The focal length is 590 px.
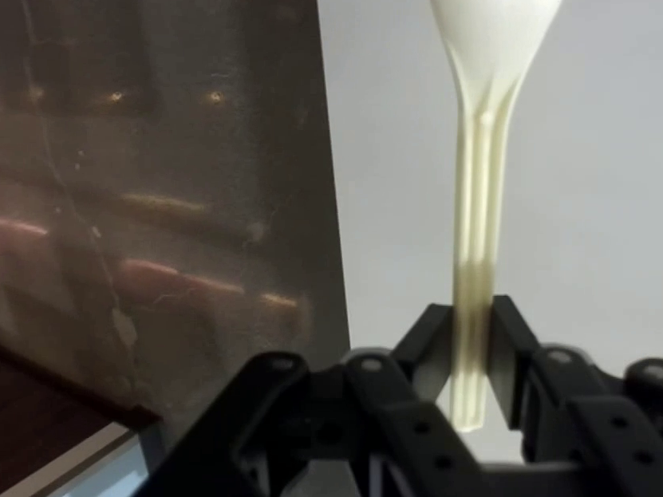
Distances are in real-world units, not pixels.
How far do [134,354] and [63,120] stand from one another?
0.805 m

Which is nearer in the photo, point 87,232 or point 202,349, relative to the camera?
point 202,349

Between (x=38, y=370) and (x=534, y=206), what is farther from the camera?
(x=38, y=370)

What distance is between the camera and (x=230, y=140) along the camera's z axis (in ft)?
4.678

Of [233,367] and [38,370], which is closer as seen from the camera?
[233,367]

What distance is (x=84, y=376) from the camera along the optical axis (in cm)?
237.2

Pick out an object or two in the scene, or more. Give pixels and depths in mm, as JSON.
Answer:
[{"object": "white spoon", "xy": [479, 167], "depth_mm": 140}]

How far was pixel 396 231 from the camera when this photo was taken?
0.253 metres

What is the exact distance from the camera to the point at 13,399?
2368 millimetres

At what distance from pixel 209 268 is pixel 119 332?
63.7cm

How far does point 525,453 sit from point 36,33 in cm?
196.9

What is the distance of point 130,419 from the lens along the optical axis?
215.3 centimetres

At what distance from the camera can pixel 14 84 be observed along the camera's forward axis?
6.305 ft

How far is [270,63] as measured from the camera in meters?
1.277

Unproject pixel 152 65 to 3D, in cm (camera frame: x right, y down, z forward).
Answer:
(-44.4, -45.6, 150.2)

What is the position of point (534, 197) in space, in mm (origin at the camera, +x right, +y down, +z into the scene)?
(73, -18, 209)

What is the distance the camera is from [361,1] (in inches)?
8.79

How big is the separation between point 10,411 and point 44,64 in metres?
1.335
